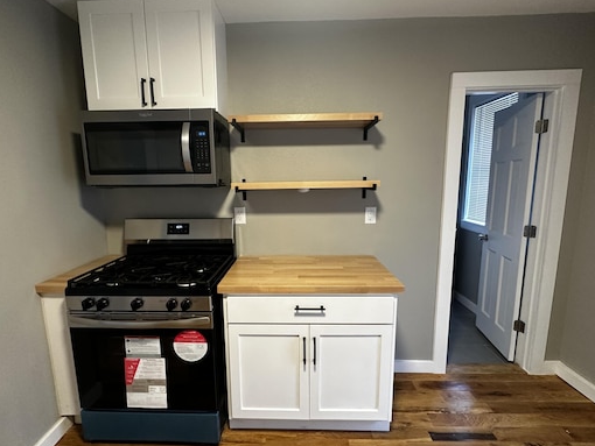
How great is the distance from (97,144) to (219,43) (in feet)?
3.01

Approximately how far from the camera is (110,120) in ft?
5.53

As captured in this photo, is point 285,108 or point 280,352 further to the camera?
point 285,108

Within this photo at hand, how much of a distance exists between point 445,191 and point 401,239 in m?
0.42

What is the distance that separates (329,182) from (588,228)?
1.73 meters

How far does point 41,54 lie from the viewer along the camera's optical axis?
1.67 meters

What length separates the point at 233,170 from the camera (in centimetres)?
215

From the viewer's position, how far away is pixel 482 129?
3.33 meters

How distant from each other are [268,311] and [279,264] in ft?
1.33

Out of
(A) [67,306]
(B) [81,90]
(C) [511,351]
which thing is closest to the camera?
(A) [67,306]

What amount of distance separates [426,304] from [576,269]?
1013mm

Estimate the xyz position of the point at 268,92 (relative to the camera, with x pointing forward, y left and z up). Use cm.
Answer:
(208, 19, 85)

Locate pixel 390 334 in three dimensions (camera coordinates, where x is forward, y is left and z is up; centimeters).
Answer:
(166, -48, -59)

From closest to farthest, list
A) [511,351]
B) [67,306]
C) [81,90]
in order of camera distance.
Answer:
[67,306] → [81,90] → [511,351]

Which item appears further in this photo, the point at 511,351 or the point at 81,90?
the point at 511,351

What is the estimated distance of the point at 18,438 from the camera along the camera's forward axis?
4.79ft

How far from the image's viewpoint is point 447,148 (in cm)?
212

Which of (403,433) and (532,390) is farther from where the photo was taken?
(532,390)

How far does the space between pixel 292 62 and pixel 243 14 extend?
39 cm

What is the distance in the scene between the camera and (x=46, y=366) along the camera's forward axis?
1.66 m

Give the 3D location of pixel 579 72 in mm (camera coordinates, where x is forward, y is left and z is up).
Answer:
(2054, -1759, 940)

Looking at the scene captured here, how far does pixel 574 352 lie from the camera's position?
2.23m

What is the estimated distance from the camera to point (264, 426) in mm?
1795
